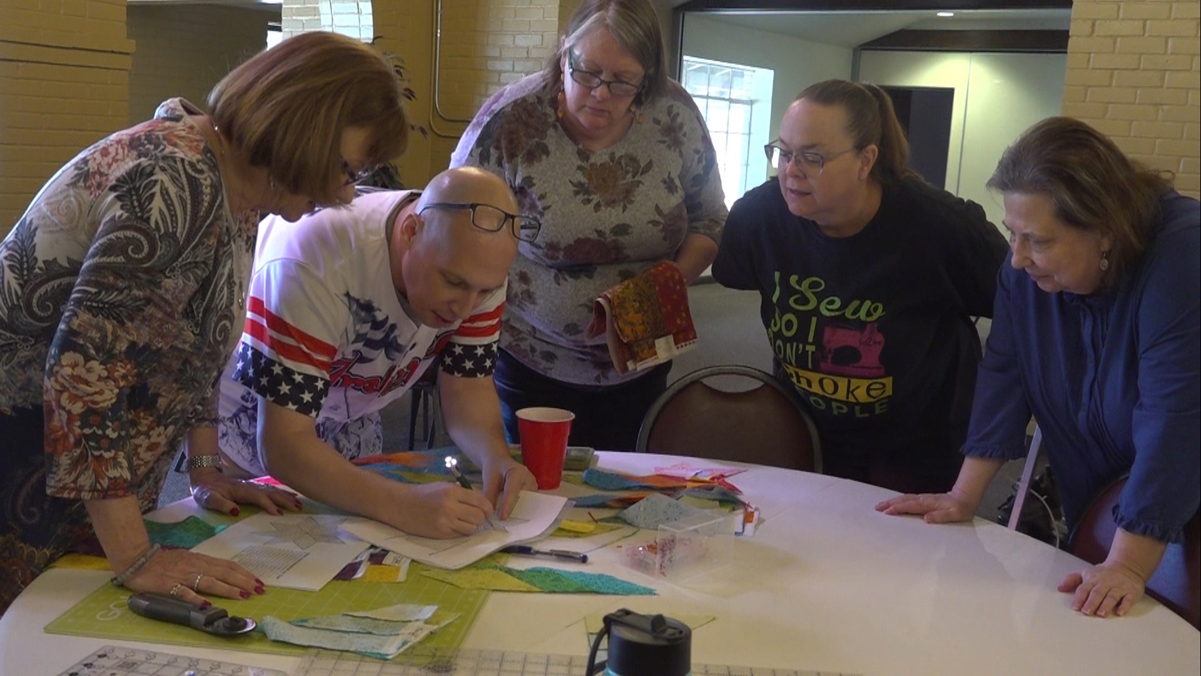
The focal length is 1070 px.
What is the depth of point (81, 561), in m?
1.407
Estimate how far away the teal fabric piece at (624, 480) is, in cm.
185.9
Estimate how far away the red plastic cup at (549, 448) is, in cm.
180.6
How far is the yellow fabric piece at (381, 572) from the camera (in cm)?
143.0
